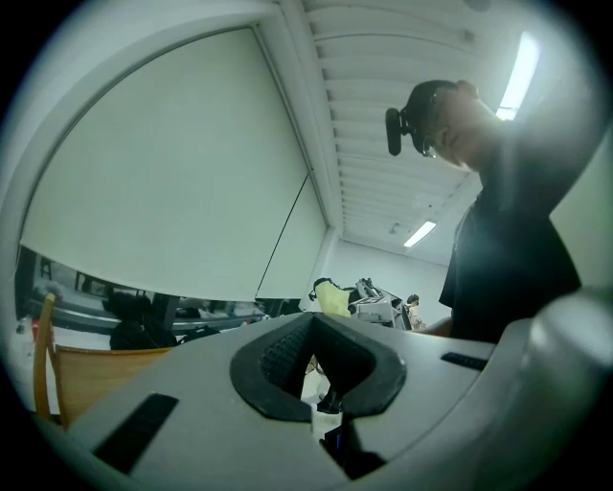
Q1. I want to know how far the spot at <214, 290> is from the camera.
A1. Maybe 92.6 centimetres.

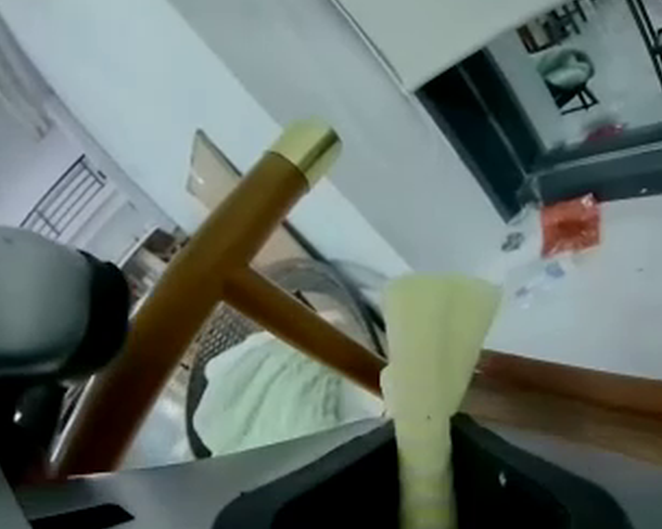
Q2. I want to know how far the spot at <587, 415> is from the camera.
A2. Maybe 8.8 centimetres.

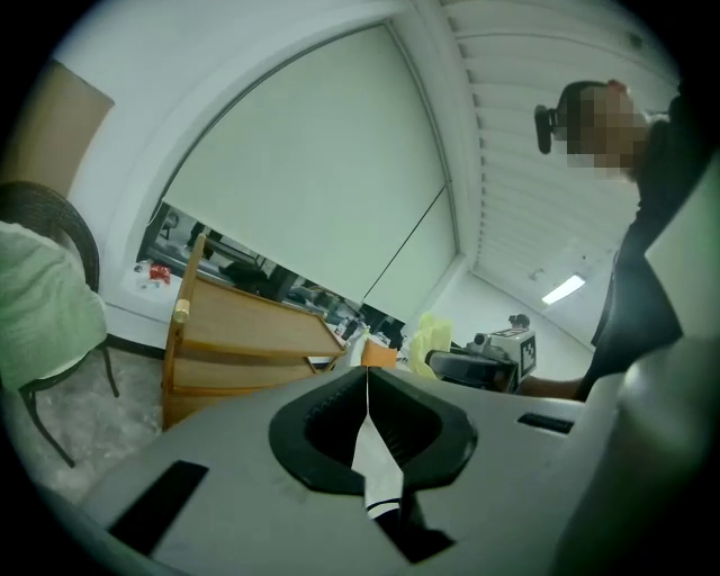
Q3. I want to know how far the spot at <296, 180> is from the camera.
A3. Maybe 82.1 centimetres.

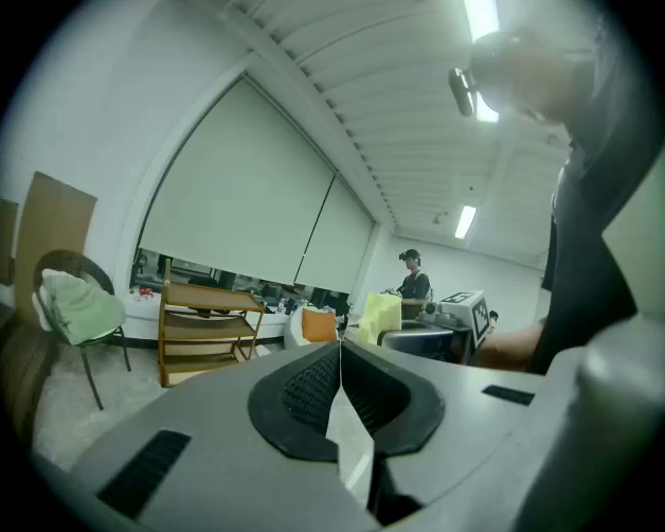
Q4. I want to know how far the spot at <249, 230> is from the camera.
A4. Maybe 148.7 centimetres.

